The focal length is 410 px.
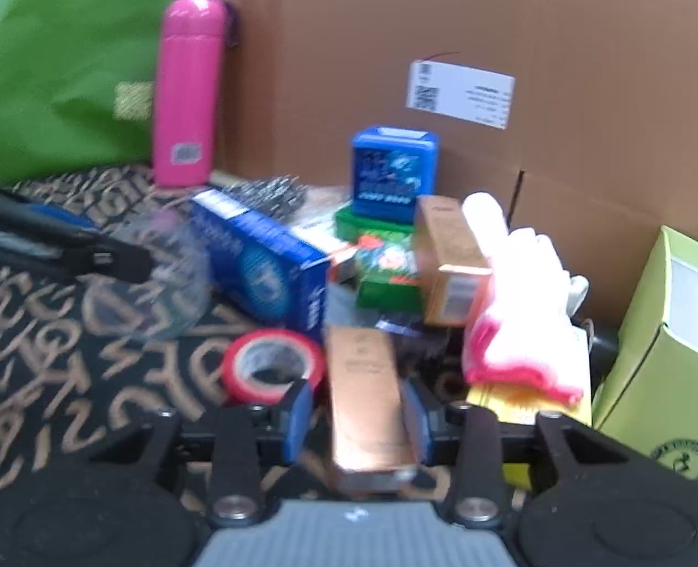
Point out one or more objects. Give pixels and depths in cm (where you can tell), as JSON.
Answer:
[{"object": "cup", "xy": [166, 284]}, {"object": "long copper-coloured box", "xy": [365, 406], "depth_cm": 14.8}, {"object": "red tape roll", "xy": [271, 364], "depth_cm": 19.9}, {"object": "pink-and-white glove", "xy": [515, 328], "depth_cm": 16.9}]

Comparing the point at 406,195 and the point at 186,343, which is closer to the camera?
the point at 186,343

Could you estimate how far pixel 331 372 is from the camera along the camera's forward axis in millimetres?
161

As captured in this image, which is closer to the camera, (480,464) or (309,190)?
(480,464)

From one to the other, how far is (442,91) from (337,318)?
18.6 centimetres

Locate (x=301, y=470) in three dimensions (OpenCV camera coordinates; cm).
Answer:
(-2.0, 7.8, 16.0)

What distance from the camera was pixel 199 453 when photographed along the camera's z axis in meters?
0.085

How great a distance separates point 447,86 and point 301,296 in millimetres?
197

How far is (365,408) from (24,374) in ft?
0.601

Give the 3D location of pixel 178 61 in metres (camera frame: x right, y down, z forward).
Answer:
(-0.162, -0.211, 0.332)

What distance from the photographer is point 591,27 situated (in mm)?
203

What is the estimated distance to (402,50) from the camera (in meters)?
0.285

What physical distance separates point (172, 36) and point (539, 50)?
320 millimetres

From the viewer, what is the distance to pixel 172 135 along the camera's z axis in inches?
14.30

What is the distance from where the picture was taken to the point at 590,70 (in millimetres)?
218

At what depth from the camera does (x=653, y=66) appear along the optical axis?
0.622 ft

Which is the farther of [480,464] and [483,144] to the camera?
[483,144]

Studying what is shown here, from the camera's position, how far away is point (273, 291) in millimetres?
213
